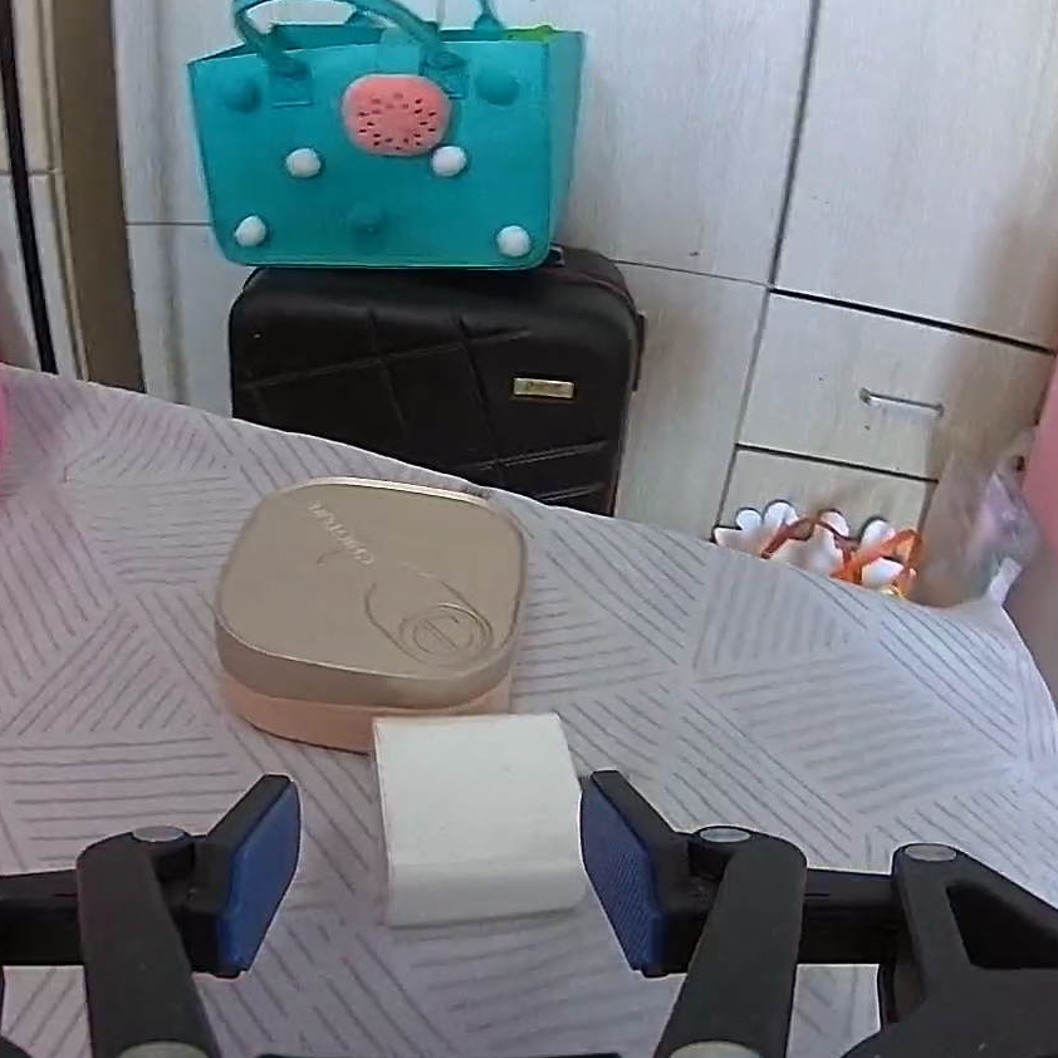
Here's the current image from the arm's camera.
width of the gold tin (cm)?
6.9 cm.

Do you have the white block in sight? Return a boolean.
True

